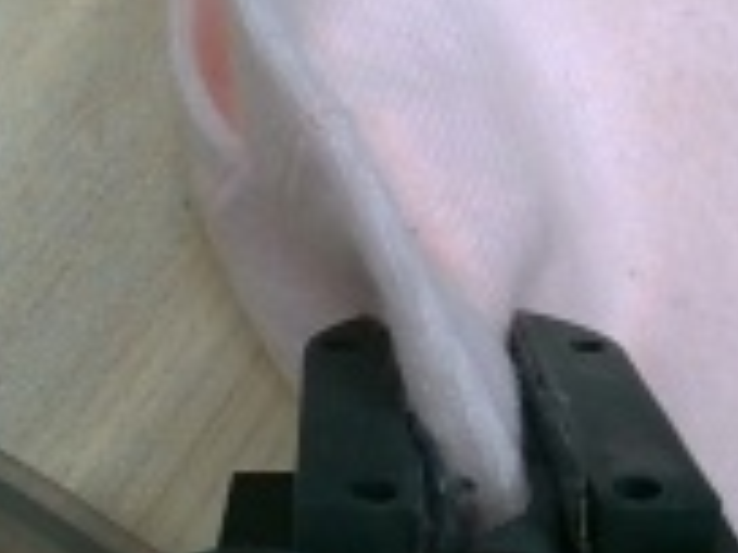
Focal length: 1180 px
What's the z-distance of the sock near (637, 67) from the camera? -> 12.4 cm
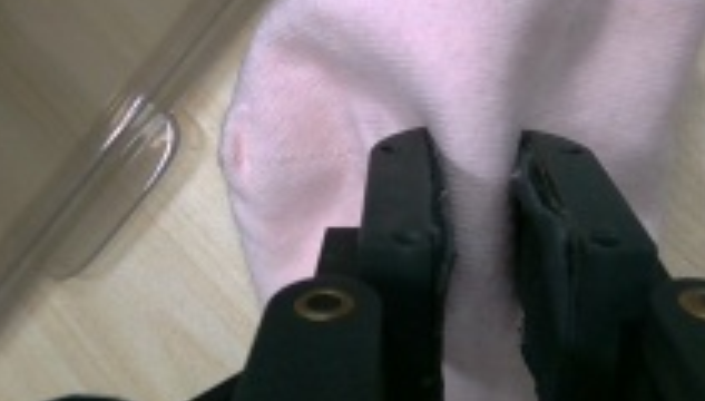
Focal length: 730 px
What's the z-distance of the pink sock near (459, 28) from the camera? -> 8.6 cm
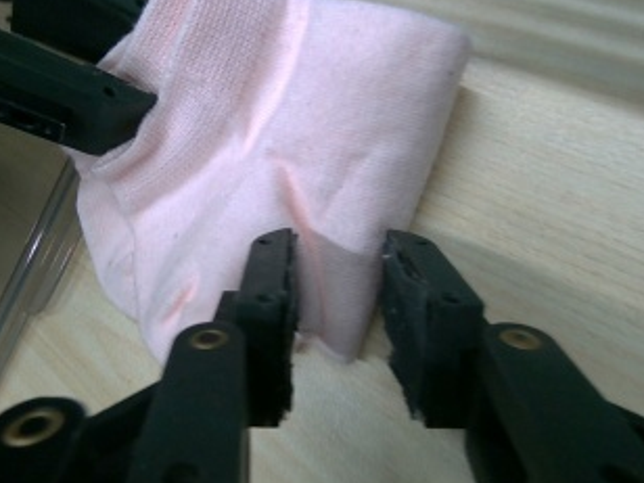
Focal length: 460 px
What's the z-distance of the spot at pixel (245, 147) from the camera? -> 10.3 cm
